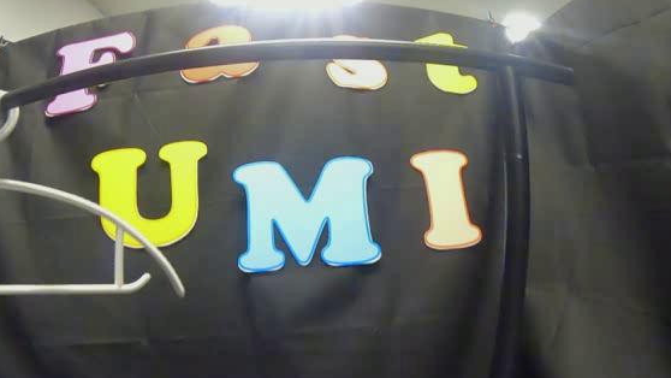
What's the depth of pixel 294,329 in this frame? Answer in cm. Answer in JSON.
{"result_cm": 88.0}
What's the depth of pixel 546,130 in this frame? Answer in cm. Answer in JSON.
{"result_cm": 102.2}
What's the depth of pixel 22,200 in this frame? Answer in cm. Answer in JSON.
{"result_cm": 82.6}
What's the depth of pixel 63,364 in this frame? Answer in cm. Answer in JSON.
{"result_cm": 70.6}
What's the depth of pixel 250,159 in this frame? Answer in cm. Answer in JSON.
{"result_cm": 97.6}
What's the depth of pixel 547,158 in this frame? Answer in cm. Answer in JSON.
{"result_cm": 100.9}
